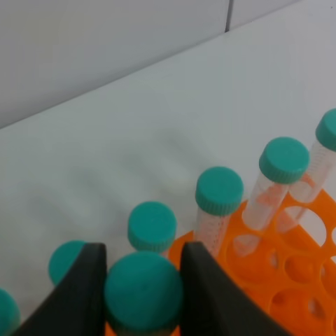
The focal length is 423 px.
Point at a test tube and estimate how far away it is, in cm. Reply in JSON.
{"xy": [143, 293], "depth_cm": 10.2}
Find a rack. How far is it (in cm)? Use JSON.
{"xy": [296, 279], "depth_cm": 24.0}
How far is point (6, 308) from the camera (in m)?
0.16
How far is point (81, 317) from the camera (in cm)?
8.3
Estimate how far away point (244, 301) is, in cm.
9.0
